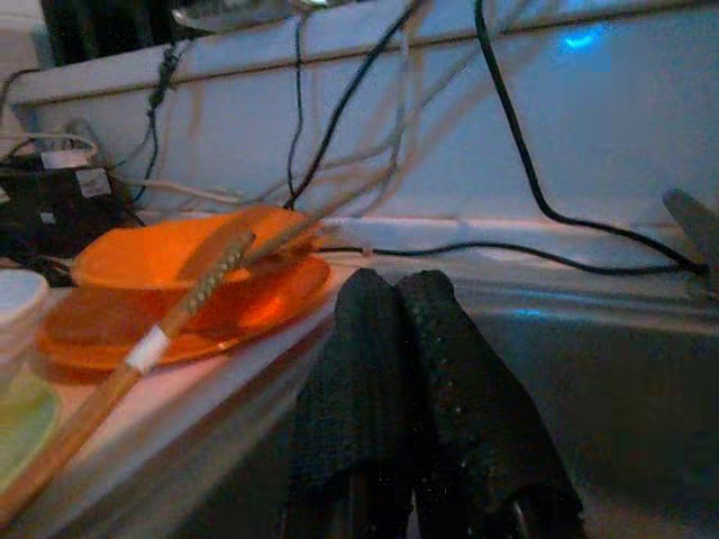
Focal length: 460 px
> Is the camera more than 70 cm away from the spot at column 447, row 252?
no
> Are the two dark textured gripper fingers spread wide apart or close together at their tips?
Close together
> what's the real distance the spot at column 117, row 375 to the spot @ column 147, row 350
Give it in centimeters.
1.8
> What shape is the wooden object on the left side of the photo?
It is a long, thin, straight stick.
> Of the spot at column 560, row 195 and the spot @ column 147, row 350, which has the smaller depth?
spot @ column 147, row 350
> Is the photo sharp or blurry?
The photo is rather blurry and grainy, with soft detail throughout.
